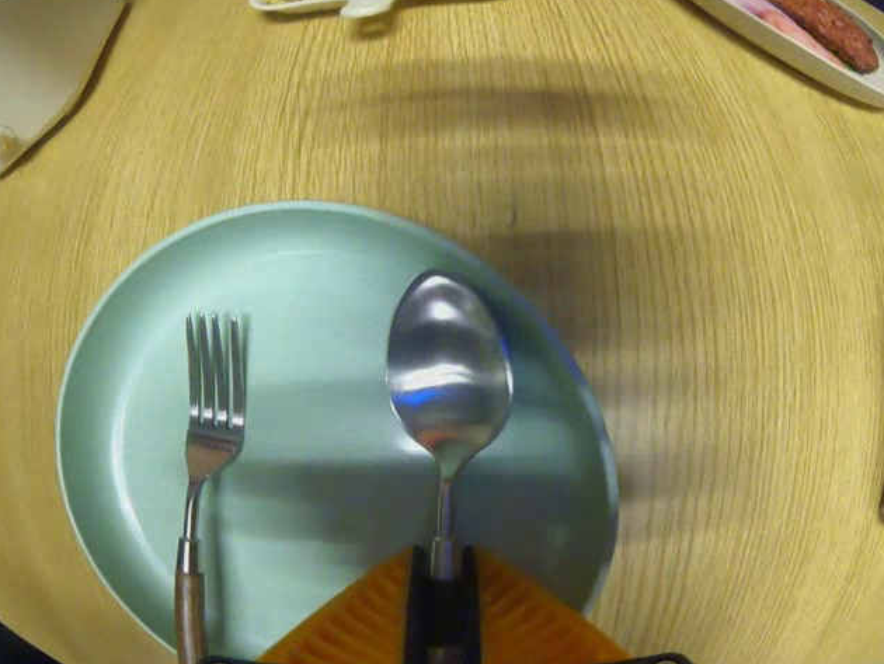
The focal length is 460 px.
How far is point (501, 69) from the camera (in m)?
0.156
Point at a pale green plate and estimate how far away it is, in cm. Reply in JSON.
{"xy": [319, 503], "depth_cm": 15.3}
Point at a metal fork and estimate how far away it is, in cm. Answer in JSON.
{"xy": [213, 369], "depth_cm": 15.3}
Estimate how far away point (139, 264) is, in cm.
13.0
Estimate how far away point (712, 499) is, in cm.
14.8
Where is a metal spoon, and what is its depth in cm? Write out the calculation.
Position in the image: (444, 348)
Edges: (409, 433), (509, 410)
Size in the image = sqrt((509 - 409)**2 + (433 - 410)**2) = 103 px
Actual size ~ 3.1 cm
Distance = focal length * actual size / size in the image = 460 * 3.1 / 103 = 13.8 cm
